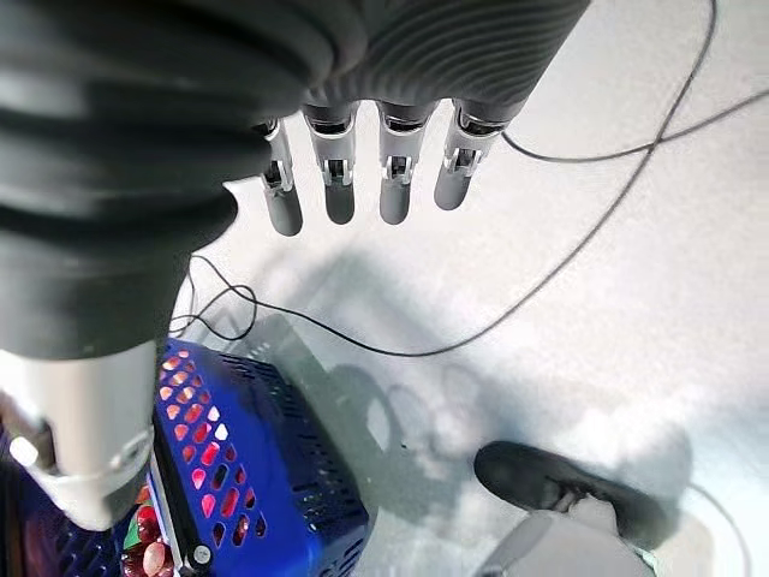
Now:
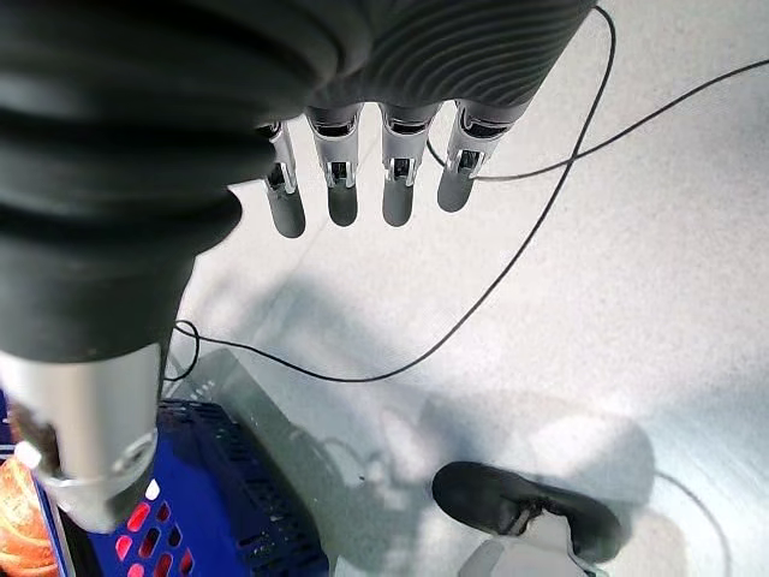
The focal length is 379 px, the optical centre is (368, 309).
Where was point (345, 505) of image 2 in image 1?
[386, 470]
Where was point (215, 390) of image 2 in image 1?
[270, 351]
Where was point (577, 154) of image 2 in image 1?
[660, 140]
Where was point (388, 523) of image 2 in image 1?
[427, 490]
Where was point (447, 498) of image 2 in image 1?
[489, 474]
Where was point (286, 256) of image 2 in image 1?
[343, 229]
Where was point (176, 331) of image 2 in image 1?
[236, 296]
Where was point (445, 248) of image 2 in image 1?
[506, 229]
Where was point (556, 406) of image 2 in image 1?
[611, 398]
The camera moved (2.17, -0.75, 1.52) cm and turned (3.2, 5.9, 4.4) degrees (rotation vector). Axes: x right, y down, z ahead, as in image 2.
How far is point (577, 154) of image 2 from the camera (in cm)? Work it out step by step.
In image 1: (660, 140)
Lens distortion: small
Without the rotation = (660, 140) rotated by (-3.2, -5.9, -4.4) degrees = (585, 157)
Parallax in x = 585 - 577 = 8 px, too small to triangulate
Depth ~ 55.1 cm
